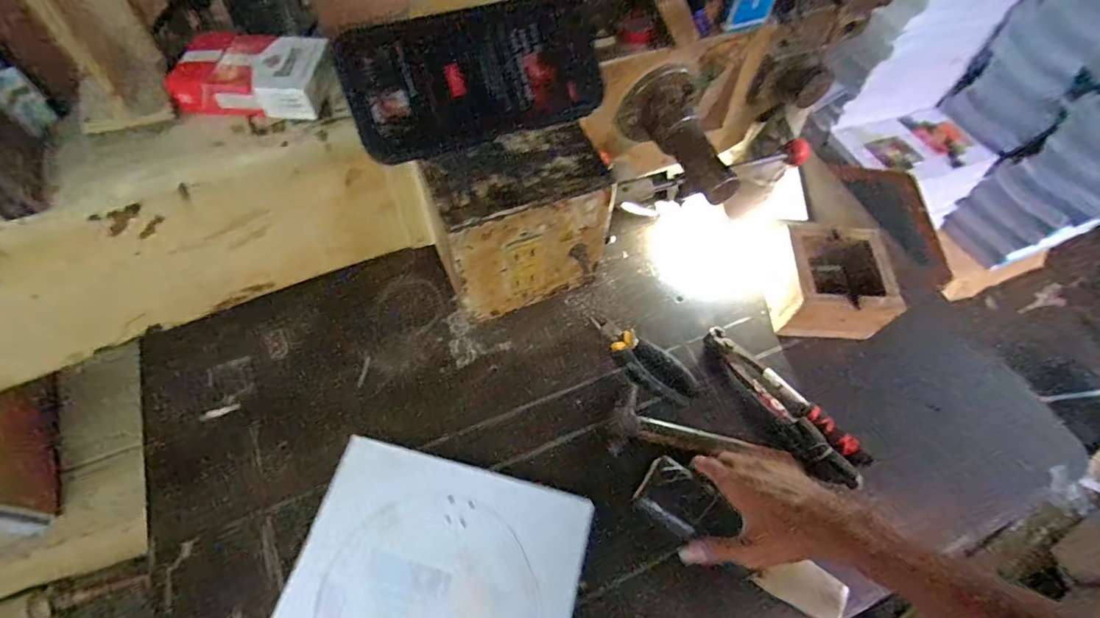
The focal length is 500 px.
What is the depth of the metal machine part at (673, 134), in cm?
41.0
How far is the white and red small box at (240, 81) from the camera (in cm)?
33.4
